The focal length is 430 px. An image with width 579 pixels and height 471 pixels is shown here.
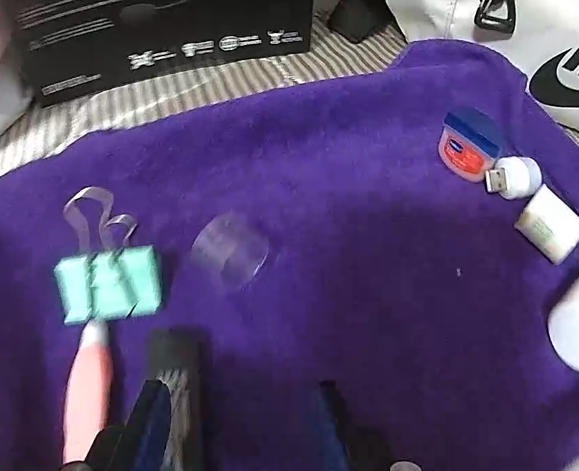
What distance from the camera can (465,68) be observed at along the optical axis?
246mm

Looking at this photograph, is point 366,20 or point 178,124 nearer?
point 178,124

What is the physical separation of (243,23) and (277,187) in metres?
0.142

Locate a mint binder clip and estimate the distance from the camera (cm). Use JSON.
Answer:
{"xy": [108, 285], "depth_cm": 16.2}

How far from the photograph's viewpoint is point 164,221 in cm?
19.8

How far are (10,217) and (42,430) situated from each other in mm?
101

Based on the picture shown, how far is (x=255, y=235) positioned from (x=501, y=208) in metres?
0.139

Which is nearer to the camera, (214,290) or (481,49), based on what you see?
(214,290)

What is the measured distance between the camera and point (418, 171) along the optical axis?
0.229m

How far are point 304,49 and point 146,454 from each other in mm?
305

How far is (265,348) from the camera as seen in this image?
164 mm

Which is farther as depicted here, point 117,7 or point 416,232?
point 117,7

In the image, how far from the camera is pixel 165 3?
0.790 ft

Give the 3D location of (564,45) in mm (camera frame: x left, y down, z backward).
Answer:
(-193, -135, -227)

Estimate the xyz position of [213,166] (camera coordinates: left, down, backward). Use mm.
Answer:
(38, -35, -210)

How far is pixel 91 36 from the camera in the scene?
237 millimetres

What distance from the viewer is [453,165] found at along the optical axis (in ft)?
0.751

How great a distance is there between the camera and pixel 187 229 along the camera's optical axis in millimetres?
195
